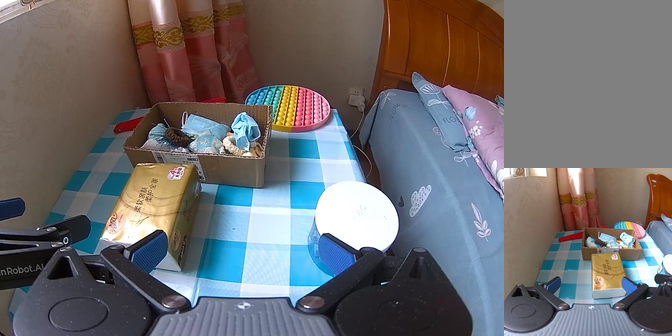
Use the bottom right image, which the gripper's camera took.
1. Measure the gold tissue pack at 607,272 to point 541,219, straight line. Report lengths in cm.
Estimated: 35.1 cm.
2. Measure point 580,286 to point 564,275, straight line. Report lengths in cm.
Estimated: 7.3 cm.
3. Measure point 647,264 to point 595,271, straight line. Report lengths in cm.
Estimated: 23.2 cm.
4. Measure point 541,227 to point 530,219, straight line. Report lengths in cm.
Estimated: 9.1 cm.
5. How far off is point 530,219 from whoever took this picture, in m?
0.294 m from the camera.
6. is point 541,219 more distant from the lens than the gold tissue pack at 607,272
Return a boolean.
true
